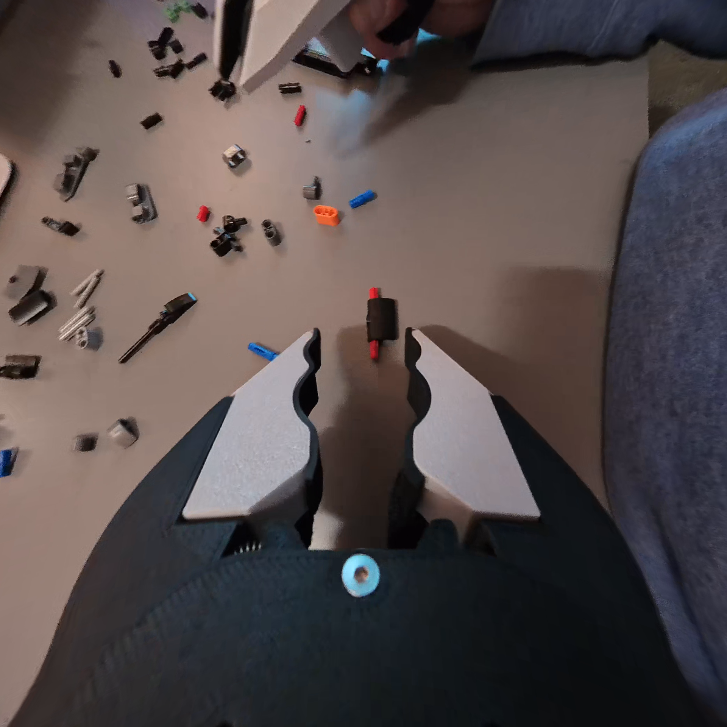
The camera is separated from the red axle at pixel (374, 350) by 161mm.
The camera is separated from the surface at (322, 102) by 222mm.
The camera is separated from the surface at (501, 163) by 187mm.
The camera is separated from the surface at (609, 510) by 134mm.
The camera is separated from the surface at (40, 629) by 154mm.
